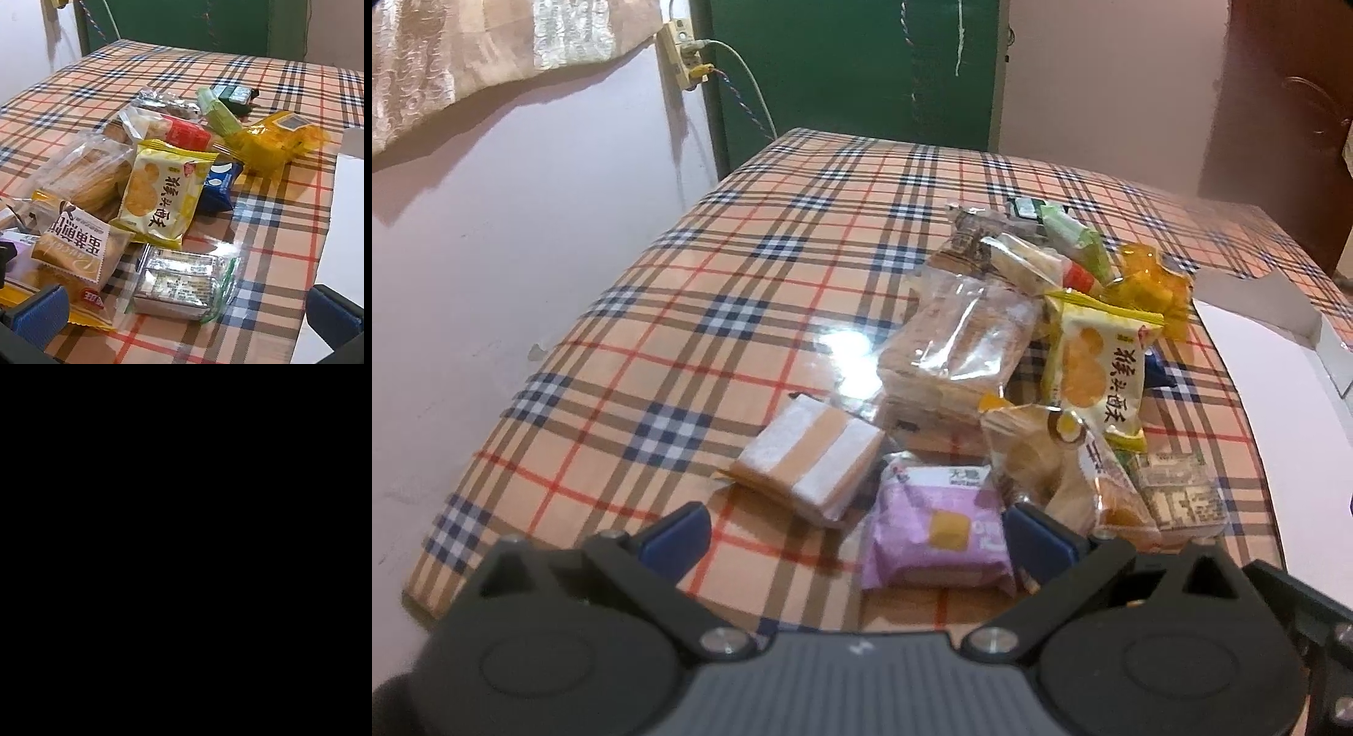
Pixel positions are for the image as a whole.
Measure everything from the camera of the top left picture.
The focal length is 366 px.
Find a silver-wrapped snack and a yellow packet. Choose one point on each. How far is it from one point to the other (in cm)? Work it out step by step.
Silver-wrapped snack: pixel (184, 283), depth ≈ 21.8 cm
Yellow packet: pixel (161, 195), depth ≈ 27.1 cm
Difference across the image ≈ 5.7 cm
Depth difference = 27.1 - 21.8 = 5.3 cm
Distance = √(difference across the image² + depth difference²) = √(5.7² + 5.3²) = 7.8 cm
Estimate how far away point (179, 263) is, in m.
0.23
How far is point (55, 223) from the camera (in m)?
0.21
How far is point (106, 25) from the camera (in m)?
0.99
